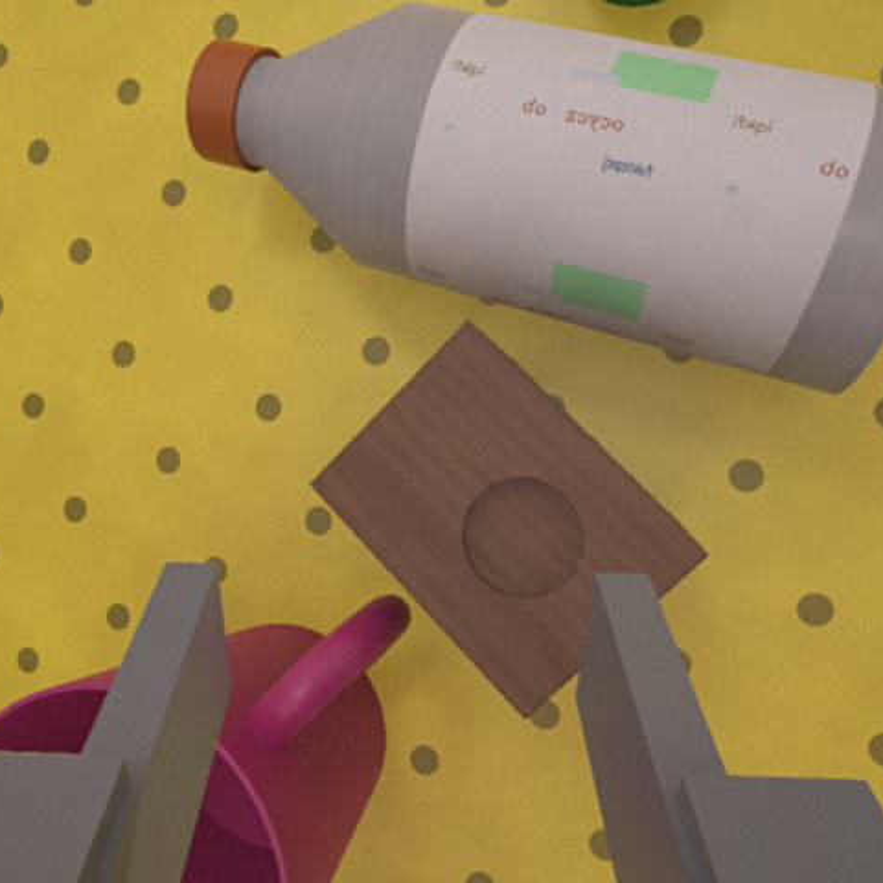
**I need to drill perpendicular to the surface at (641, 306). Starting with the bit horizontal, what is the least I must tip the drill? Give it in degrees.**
32°.

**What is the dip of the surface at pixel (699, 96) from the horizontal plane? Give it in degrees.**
25°.

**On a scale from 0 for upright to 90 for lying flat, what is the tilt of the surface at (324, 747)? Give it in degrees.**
5°.

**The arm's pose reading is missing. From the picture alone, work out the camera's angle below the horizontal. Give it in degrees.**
78°.

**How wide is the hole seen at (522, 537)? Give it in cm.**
2cm.

